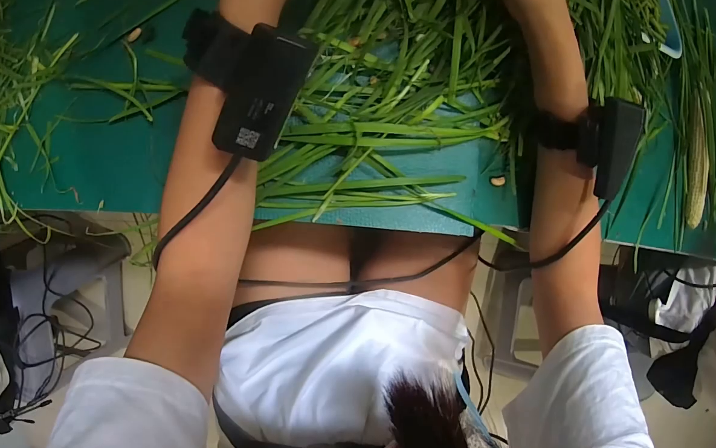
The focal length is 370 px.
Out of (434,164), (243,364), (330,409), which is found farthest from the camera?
(243,364)

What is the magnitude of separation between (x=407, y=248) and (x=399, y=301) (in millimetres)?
70

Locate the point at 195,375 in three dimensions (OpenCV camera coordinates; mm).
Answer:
(-92, 87, 187)

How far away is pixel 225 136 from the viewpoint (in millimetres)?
179

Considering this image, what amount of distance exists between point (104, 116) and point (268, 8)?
186 mm

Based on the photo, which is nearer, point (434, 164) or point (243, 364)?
point (434, 164)

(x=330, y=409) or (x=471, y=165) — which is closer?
(x=471, y=165)

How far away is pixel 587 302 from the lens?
0.888ft

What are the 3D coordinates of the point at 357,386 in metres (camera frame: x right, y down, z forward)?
(0.003, 0.168, 0.361)

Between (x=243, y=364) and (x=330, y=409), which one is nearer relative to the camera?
(x=330, y=409)

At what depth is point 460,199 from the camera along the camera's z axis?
301 mm

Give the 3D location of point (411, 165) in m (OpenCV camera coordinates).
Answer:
(0.044, -0.048, 0.296)

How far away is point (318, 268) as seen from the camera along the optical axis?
47.2 centimetres

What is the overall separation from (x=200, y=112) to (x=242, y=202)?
0.222 ft

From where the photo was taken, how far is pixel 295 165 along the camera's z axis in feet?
0.90

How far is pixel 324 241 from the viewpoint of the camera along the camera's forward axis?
47.0cm

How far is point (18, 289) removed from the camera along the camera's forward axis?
0.52 metres

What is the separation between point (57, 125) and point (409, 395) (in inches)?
15.33

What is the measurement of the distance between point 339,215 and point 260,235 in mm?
182

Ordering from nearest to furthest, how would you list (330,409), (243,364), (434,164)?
(434,164), (330,409), (243,364)

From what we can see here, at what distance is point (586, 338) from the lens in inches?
9.27

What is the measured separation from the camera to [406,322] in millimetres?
412

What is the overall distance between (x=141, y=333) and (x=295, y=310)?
23.3 cm
